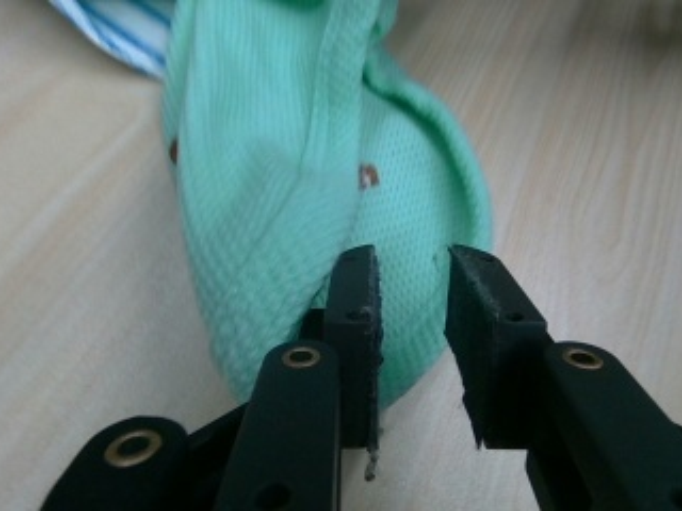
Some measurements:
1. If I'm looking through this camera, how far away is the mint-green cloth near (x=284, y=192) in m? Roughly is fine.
0.10
